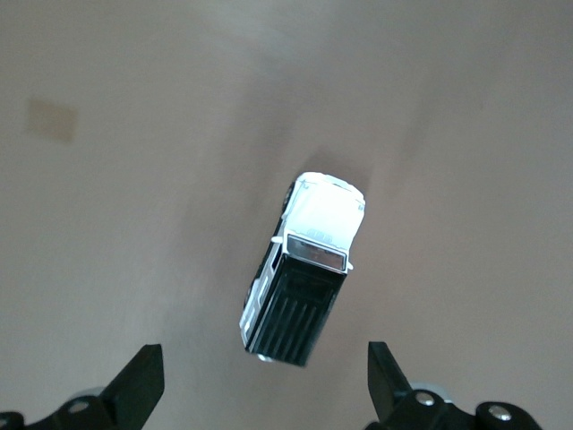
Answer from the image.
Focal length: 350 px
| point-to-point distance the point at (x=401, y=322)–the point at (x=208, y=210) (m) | 0.179 |
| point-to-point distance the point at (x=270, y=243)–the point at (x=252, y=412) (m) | 0.150 |
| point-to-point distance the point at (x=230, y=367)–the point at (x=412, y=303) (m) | 0.155 |
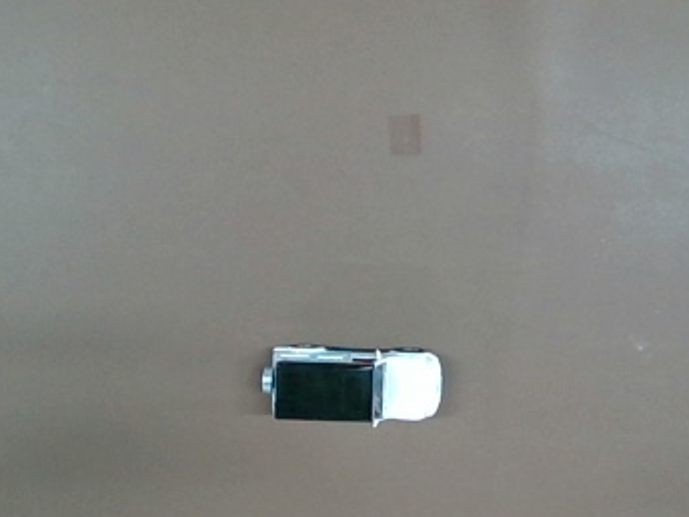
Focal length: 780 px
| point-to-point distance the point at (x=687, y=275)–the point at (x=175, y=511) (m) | 0.441 |
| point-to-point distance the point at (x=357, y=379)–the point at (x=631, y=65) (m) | 0.310 |
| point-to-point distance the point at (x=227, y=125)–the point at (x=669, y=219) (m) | 0.342 |
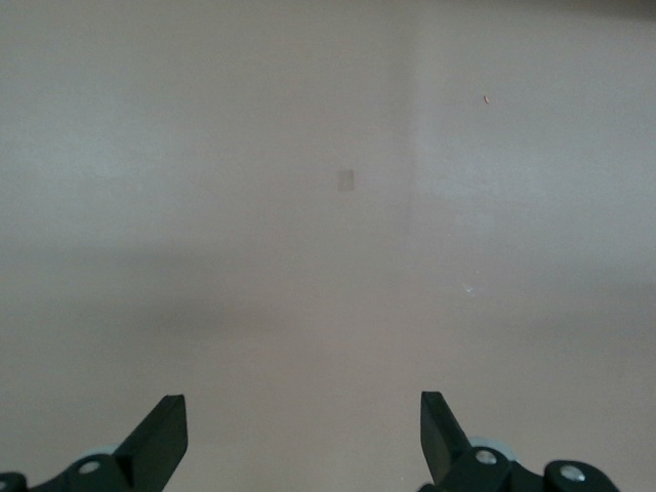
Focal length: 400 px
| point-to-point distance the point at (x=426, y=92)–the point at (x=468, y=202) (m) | 0.166 |
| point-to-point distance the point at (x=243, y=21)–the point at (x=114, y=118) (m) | 0.223 |
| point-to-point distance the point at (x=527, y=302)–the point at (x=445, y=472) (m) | 0.543 |
